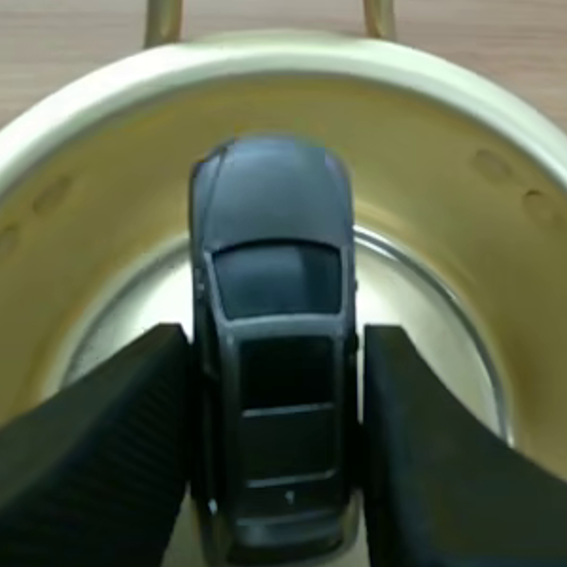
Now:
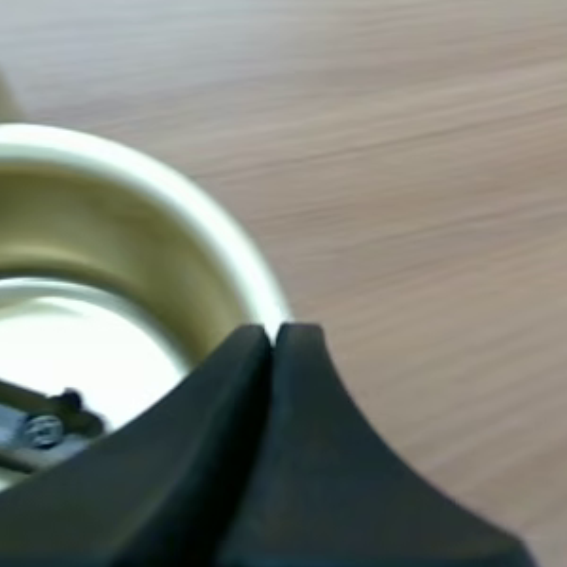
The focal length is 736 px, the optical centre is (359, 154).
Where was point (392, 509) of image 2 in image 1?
on the gripper
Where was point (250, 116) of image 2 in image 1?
out of view
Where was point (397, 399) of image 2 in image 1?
out of view
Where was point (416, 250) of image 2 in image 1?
out of view
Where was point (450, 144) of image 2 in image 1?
out of view
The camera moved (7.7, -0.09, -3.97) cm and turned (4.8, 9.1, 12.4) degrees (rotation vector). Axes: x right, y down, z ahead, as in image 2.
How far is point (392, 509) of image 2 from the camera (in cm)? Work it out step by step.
Match in image 1: it moves with the camera, so can't triangulate
Depth by eye ≈ 6.0 cm
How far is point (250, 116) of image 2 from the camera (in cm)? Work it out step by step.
Match in image 1: out of view, so can't triangulate
Depth by eye ≈ 31.1 cm
